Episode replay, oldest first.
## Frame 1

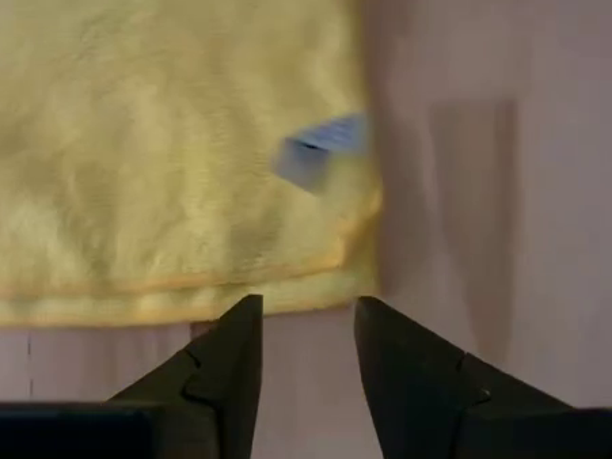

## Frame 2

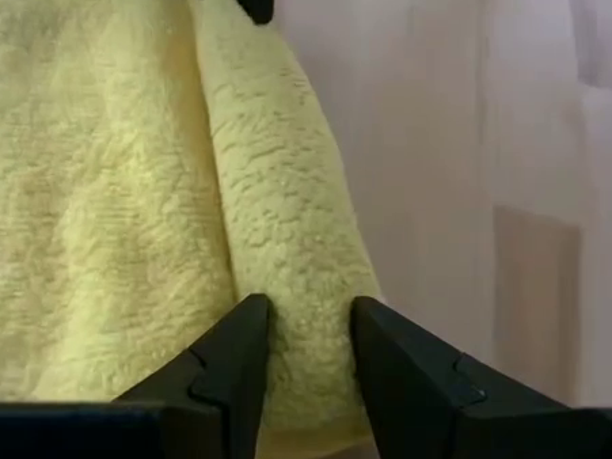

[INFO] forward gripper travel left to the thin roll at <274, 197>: 0.3 inches.
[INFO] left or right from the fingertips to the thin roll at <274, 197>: Left.
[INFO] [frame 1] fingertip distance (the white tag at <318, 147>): 2.7 inches.
